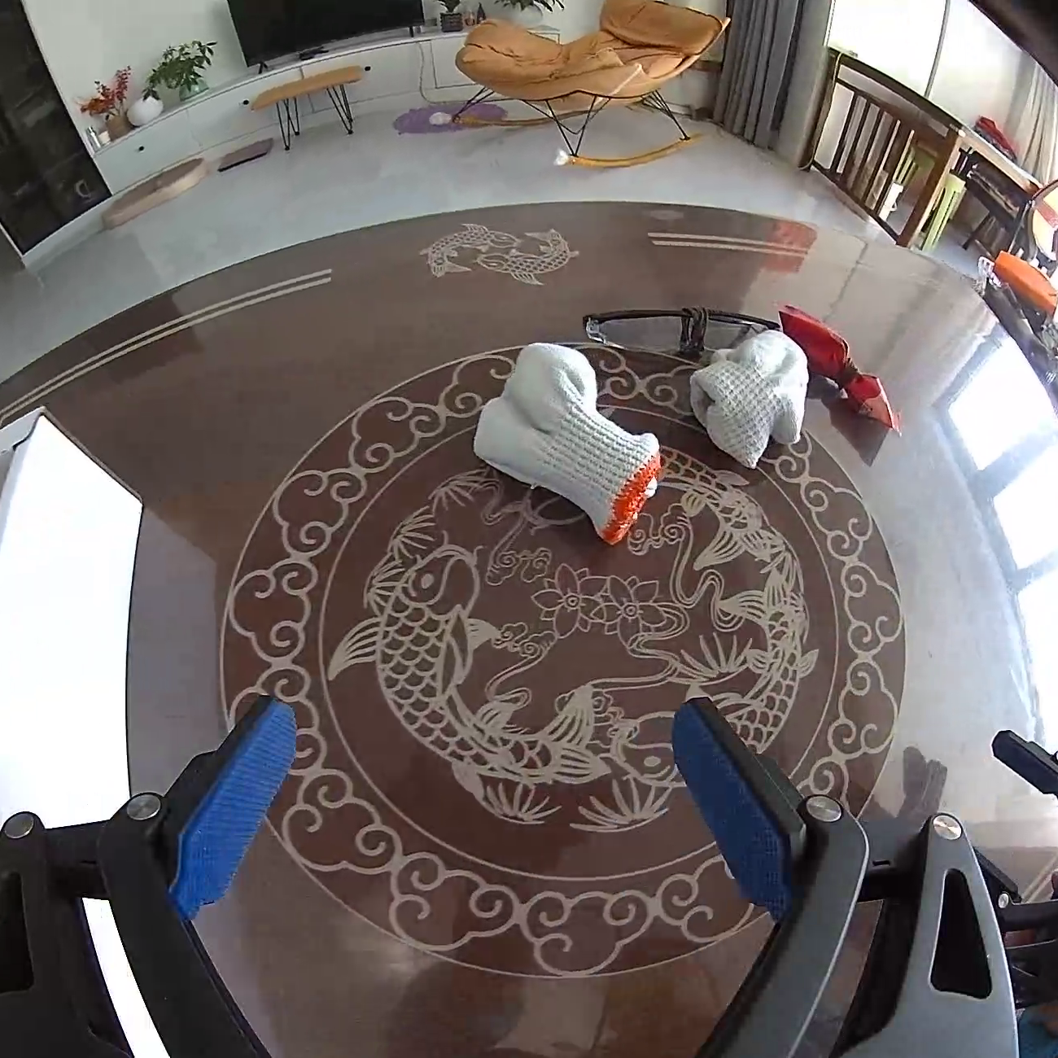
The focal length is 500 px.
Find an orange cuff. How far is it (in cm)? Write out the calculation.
Pixel: (630, 506)
Edge pixels: (605, 540), (658, 454)
Apparent size = √((658 − 605)² + (540 − 454)²) = 101 px
True size ≈ 4.4 cm
Depth = focal length × true size / apparent size = 500 × 4.4 / 101 = 21.8 cm
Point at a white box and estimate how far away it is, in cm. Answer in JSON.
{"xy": [59, 521], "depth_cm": 17.8}
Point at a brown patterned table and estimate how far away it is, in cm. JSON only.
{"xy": [409, 895], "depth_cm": 17.6}
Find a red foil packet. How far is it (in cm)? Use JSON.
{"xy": [837, 358], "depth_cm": 23.9}
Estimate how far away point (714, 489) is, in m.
0.24
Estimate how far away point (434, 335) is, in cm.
28.6
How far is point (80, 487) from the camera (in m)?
0.19
